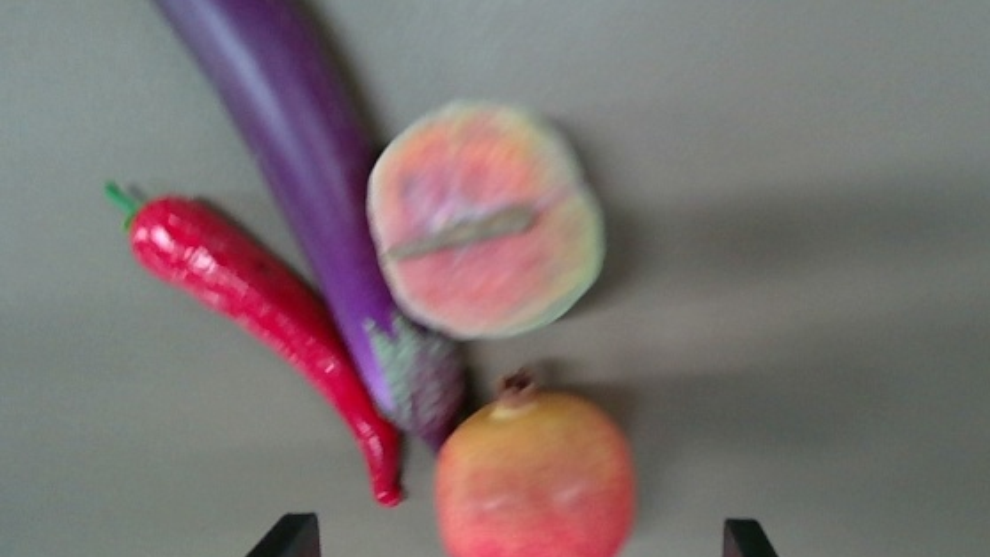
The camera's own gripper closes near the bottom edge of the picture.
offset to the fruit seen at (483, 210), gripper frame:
1.6 cm left; 7.7 cm up; 5.5 cm forward
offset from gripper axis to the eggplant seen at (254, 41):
9.6 cm left; 13.3 cm up
